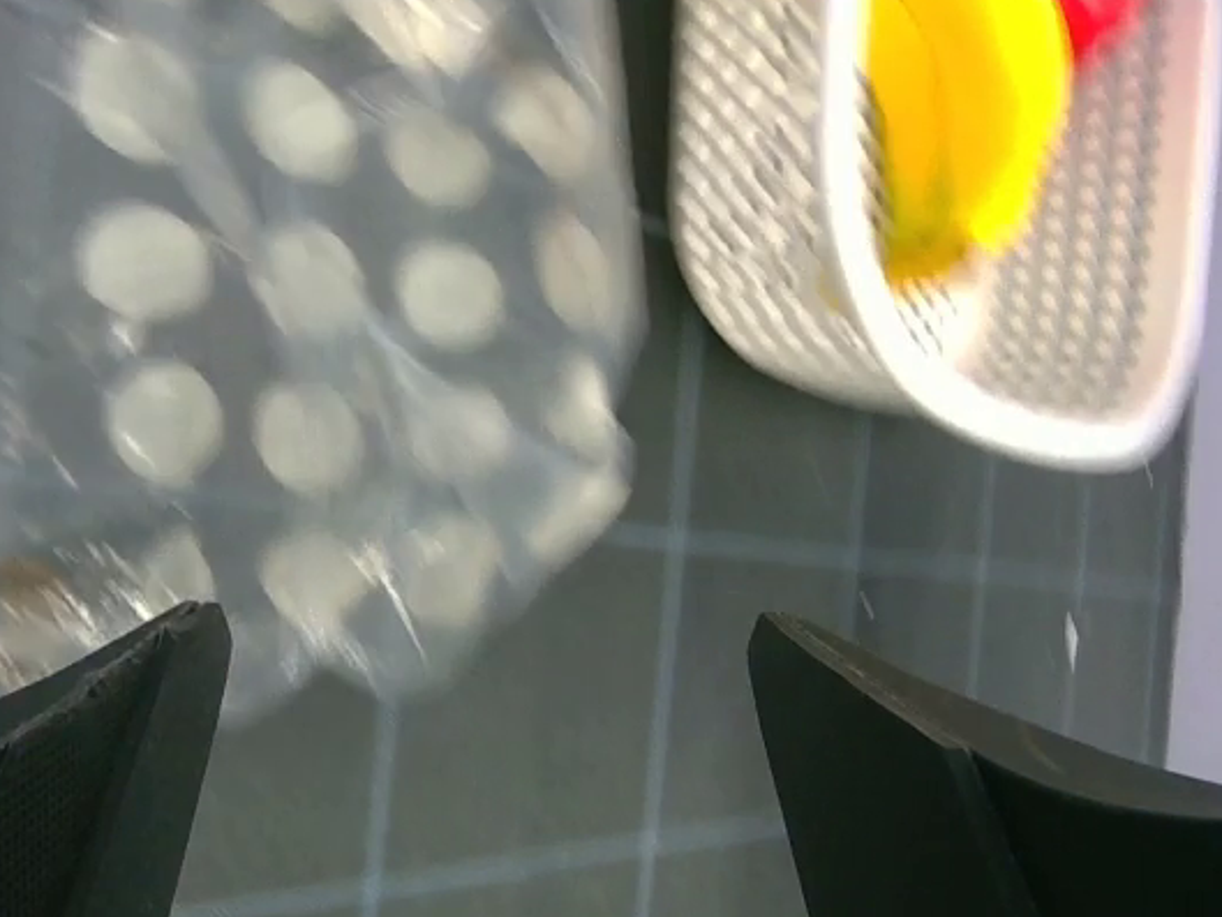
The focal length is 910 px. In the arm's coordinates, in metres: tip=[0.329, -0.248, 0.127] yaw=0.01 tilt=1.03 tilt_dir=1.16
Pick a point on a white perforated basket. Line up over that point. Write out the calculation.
White perforated basket: pixel (1052, 356)
Going straight down, the gripper lands at: (257, 602)
Gap right in the picture ≈ 0.317 m
Gap up in the picture ≈ 0.093 m
Picture right, in the arm's axes = (cos(yaw), sin(yaw)) = (cos(0.01), sin(0.01)) = (1.000, 0.010)
Picture up, in the arm's axes = (-sin(yaw), cos(yaw)) = (-0.010, 1.000)
Move = gap right * picture right + gap up * picture up = 0.317 * (1.000, 0.010) + 0.093 * (-0.010, 1.000) = (0.316, 0.096) m
New position = tip + move = (0.329, -0.248) + (0.316, 0.096) = (0.645, -0.152) m
Distance to move = sqrt(0.316^2 + 0.096^2) = 0.330 m
Already lined up (within 0.02 m)? 0.330 >= 0.02, so no
